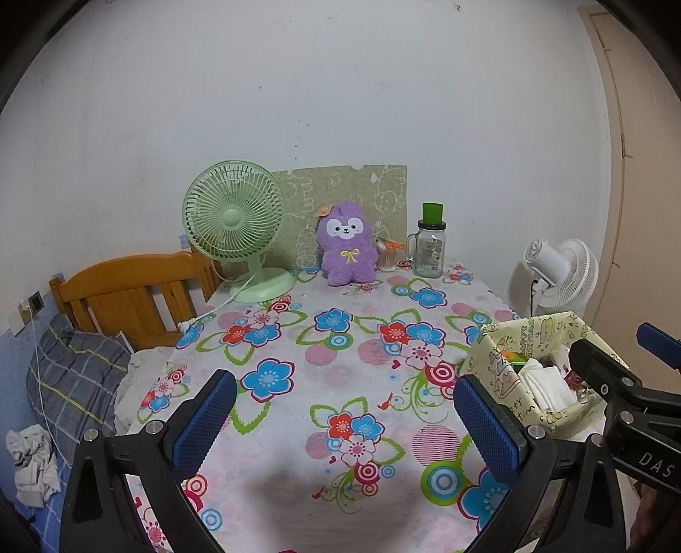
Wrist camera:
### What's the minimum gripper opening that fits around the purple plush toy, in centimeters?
That'd be about 12.4 cm.

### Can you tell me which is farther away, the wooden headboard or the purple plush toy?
I think the wooden headboard.

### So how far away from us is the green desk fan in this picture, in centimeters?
I'd estimate 45.0 cm.

